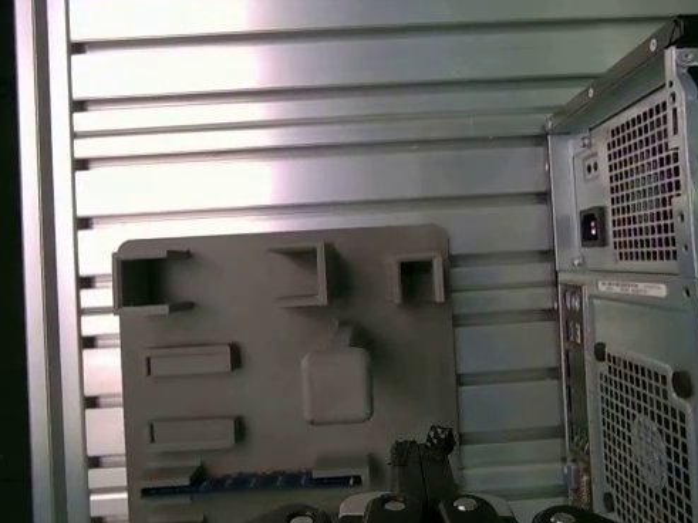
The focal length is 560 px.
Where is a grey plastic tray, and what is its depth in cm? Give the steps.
Location: (286, 323)
Edge pixels: (124, 401), (456, 381)
Apparent size = sqrt((456 - 124)**2 + (401 - 381)**2) = 333 px
Physical size ~ 21.8 cm
Distance = focal length * physical size / apparent size = 560 * 21.8 / 333 = 36.7 cm
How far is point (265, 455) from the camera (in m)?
0.366
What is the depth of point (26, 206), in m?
0.373
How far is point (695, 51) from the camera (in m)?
0.217
